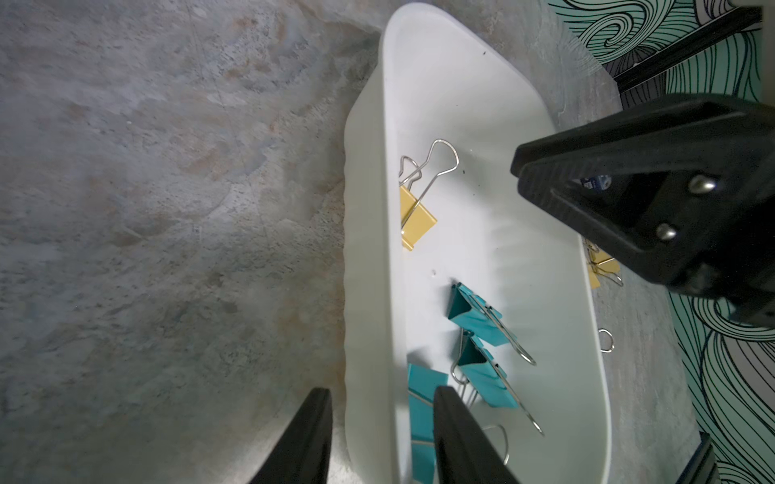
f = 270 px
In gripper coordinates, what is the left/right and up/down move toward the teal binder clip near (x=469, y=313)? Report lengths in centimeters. right 5.8 centimeters and down 3.0 centimeters
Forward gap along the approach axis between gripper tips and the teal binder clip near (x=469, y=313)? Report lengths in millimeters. 80 millimeters
